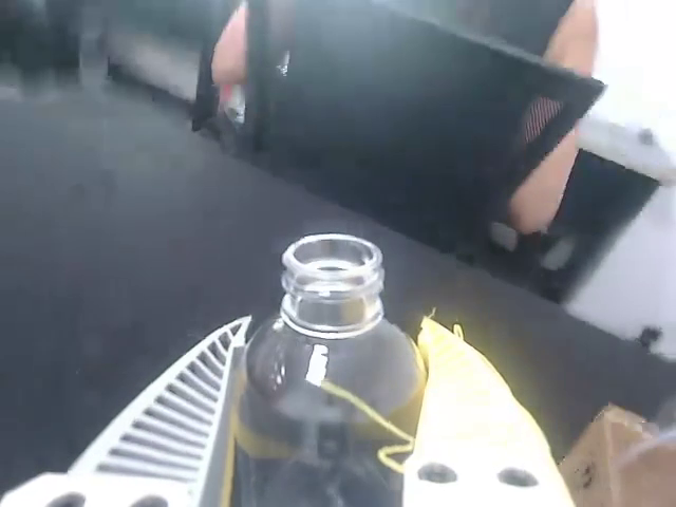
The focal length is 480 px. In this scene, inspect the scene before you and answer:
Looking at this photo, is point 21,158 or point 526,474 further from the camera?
point 21,158

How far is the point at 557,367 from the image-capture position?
1.148 ft

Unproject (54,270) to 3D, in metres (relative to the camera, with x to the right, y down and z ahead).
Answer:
(-0.163, 0.014, 0.290)

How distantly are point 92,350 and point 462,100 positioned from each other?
48.0 cm

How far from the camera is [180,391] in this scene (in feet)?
0.31

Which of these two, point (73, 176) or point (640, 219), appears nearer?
point (73, 176)

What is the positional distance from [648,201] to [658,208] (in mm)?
35

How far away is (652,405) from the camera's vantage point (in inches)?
13.58

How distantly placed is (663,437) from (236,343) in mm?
219

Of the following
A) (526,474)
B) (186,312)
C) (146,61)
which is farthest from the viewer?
(146,61)

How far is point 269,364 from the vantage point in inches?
4.15

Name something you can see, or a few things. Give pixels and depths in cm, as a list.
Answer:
- bottle [318, 359]: 10.1 cm

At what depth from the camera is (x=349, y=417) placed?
0.315 feet

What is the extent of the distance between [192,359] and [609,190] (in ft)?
4.93

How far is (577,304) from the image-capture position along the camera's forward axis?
1.54m

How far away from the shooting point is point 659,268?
4.291 ft

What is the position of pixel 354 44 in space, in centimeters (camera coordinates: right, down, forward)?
(3.4, -24.4, 58.2)

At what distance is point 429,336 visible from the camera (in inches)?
4.77
